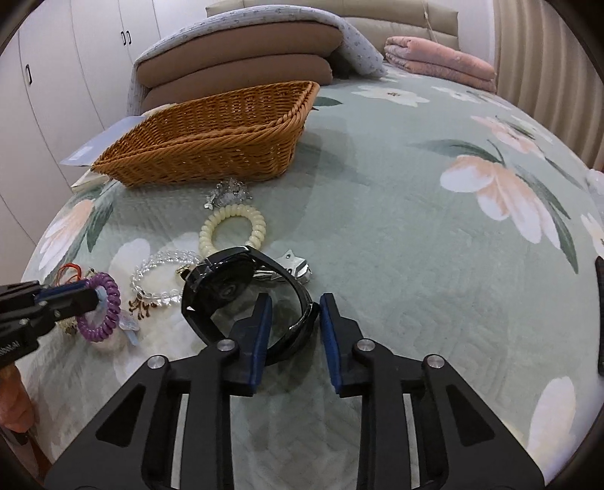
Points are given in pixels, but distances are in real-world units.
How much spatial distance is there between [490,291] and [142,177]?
0.36m

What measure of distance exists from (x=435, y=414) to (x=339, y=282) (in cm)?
10.2

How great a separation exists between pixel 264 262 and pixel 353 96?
0.49 m

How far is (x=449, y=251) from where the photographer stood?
0.477 feet

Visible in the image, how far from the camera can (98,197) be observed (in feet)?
0.90

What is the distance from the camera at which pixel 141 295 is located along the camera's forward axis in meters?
0.15

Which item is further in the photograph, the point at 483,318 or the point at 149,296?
the point at 149,296

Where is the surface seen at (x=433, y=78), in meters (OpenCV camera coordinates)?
(0.664, -0.783, 0.765)

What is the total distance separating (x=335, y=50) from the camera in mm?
531

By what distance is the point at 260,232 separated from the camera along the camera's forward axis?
169 millimetres

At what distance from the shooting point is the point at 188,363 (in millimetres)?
69

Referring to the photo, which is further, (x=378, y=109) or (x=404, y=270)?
(x=378, y=109)

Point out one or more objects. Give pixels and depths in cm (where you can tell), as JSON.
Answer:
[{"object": "silver clip", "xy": [296, 264], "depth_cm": 13.9}, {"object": "pink blanket", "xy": [442, 62]}]

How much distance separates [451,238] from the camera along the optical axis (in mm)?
153

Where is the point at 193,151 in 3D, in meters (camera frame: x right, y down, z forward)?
(-0.082, -0.073, 0.165)

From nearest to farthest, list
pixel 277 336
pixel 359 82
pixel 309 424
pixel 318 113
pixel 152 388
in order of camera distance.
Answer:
pixel 152 388, pixel 309 424, pixel 277 336, pixel 318 113, pixel 359 82

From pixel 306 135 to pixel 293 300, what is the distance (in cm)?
23.3

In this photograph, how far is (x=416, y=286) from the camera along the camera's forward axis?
0.434 feet
